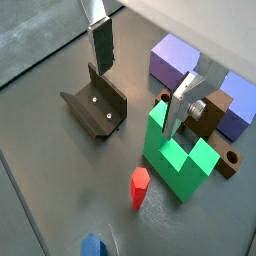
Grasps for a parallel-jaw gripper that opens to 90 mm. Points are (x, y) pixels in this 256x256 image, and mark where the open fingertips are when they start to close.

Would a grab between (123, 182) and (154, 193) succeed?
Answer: Yes

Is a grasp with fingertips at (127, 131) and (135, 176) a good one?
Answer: No

